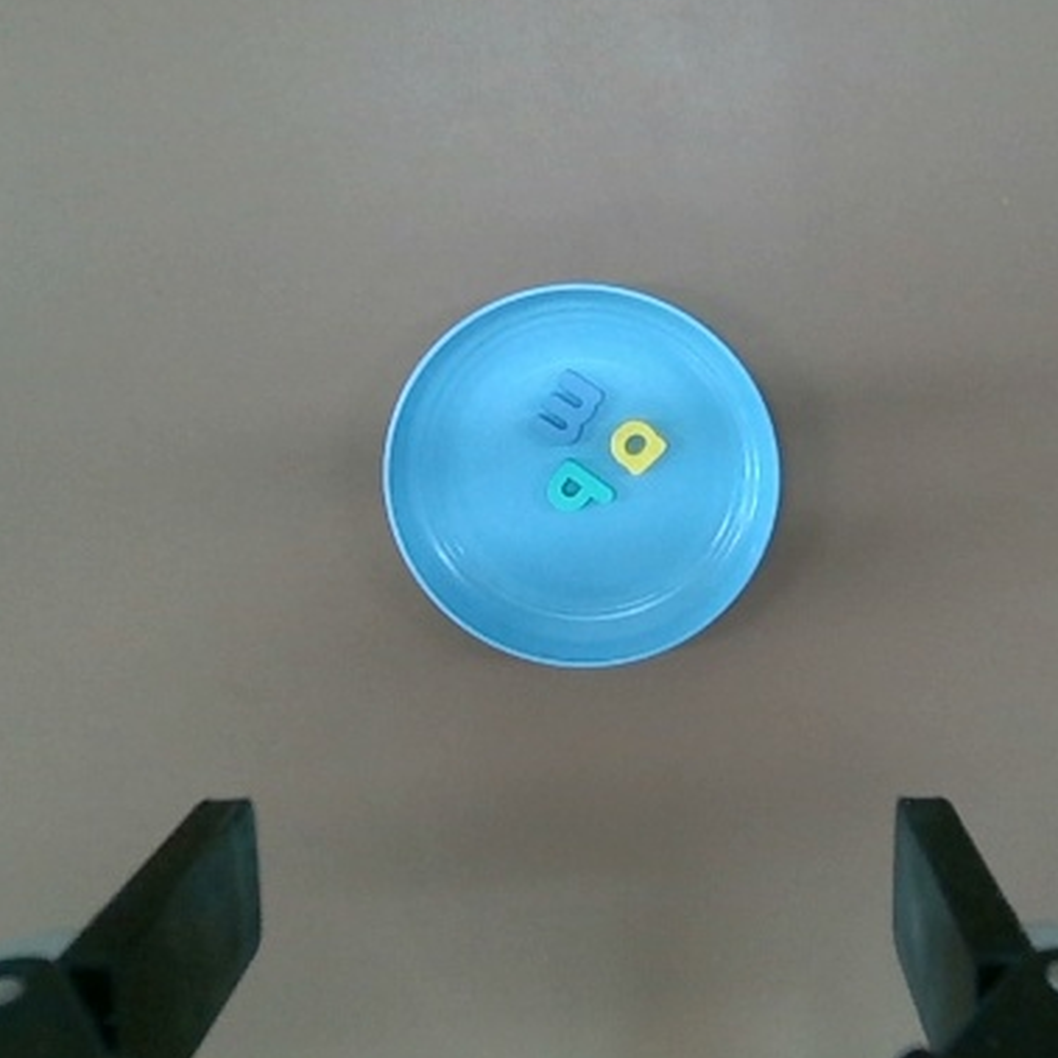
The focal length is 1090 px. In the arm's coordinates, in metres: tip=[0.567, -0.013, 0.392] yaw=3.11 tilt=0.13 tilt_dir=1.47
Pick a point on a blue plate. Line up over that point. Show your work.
Blue plate: at (579, 445)
Where the gripper would land: (634, 365)
Offset right in the picture ≈ -0.029 m
Offset up in the picture ≈ -0.041 m
Picture right, in the arm's axes = (cos(yaw), sin(yaw)) = (cos(3.11), sin(3.11)) = (-1.000, 0.032)
Picture up, in the arm's axes = (-sin(yaw), cos(yaw)) = (-0.032, -1.000)
Move = offset right · picture right + offset up · picture up = -0.029 · (-1.000, 0.032) + (-0.041) · (-0.032, -1.000) = (0.030, 0.040) m
New position = tip + move = (0.567, -0.013) + (0.030, 0.040) = (0.597, 0.027) m
Length of the move = √(0.030² + 0.040²) = 0.050 m
Lined up already (within 0.02 m)? 0.050 ≥ 0.02, so no
